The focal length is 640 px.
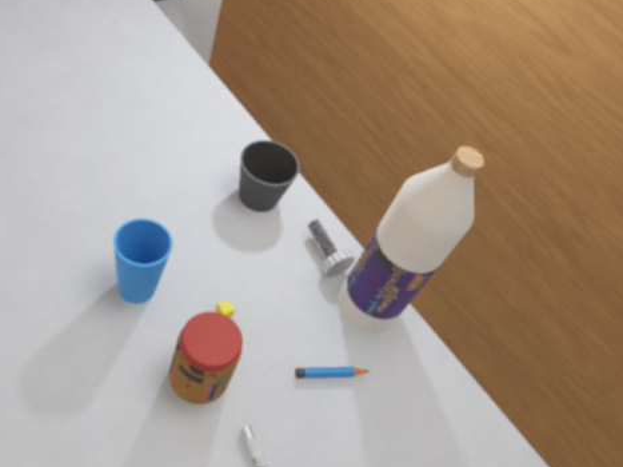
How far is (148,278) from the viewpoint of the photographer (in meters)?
0.76

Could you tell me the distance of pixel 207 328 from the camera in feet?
2.32

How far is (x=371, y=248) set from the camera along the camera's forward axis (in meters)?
0.80

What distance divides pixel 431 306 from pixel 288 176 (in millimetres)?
639

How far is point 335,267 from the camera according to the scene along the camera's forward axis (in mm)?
902

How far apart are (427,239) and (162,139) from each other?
18.65 inches

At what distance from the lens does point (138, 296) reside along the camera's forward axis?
2.609ft

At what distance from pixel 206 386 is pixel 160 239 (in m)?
0.19

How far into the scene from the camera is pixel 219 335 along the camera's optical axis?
0.71 meters

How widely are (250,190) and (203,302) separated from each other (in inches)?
6.95

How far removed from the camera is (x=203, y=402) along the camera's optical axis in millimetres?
751

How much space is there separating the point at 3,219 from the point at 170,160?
25.2 cm

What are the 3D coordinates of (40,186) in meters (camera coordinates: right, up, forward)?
(-0.375, 0.065, 0.875)

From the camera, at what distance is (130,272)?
0.74m

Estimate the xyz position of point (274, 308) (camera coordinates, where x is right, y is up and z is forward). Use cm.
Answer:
(-5.1, -10.1, 86.7)

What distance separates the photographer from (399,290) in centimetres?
80.1

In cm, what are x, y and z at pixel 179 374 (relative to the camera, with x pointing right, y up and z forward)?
(-14.8, -15.7, 71.8)
